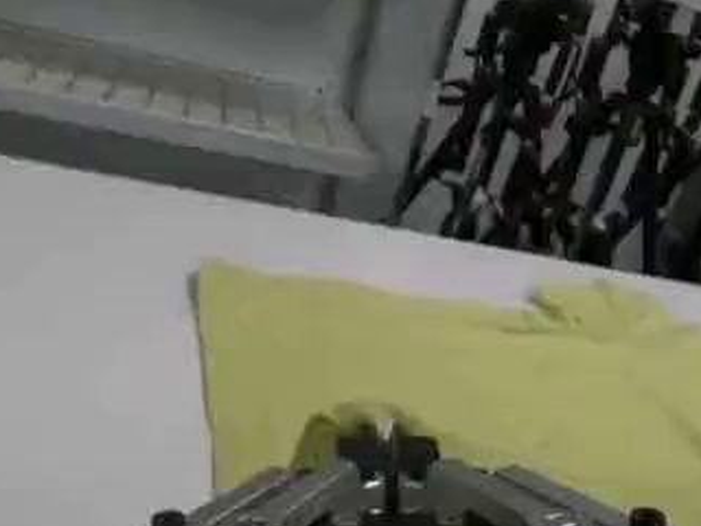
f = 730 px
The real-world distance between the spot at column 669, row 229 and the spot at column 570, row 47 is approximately 0.64 m.
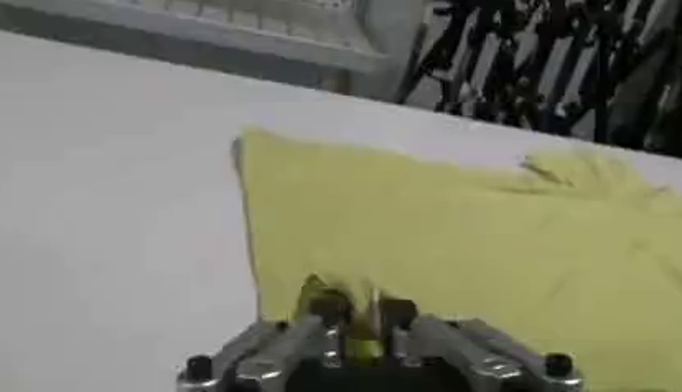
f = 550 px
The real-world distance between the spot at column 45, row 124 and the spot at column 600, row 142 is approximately 1.39 m.
